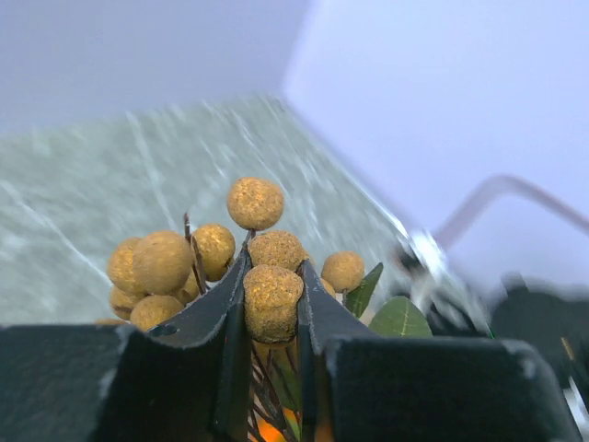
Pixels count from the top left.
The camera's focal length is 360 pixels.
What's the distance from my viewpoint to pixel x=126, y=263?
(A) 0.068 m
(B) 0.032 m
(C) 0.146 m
C
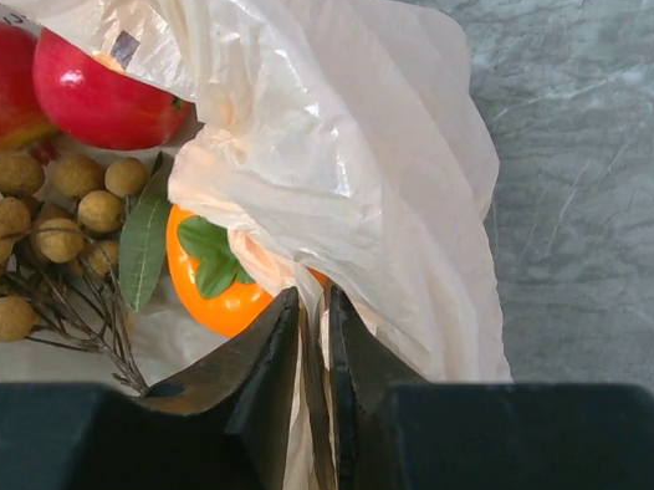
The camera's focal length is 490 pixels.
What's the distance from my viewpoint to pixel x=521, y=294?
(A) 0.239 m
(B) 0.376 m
A
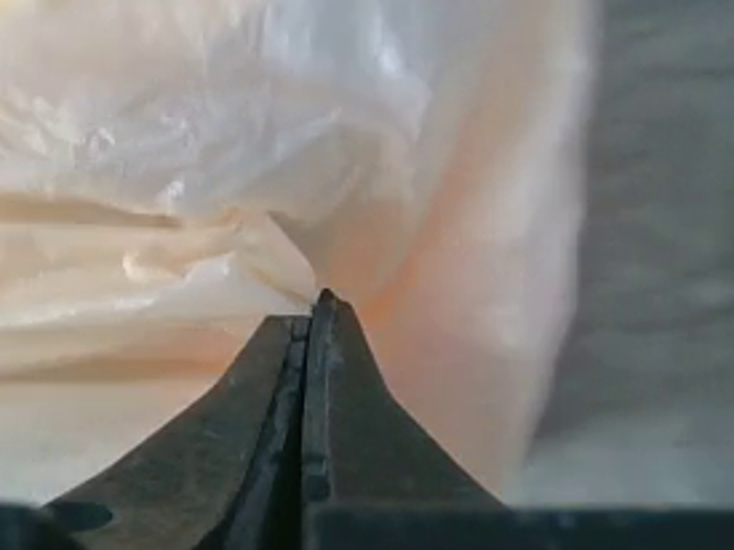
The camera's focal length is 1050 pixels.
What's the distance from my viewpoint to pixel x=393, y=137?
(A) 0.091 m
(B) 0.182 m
B
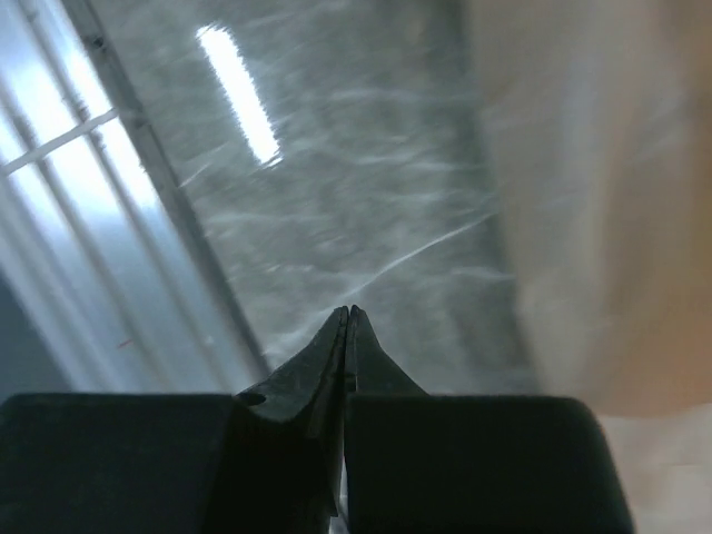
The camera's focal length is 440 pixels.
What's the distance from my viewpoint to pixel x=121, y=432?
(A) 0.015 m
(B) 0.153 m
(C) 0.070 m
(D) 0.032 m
D
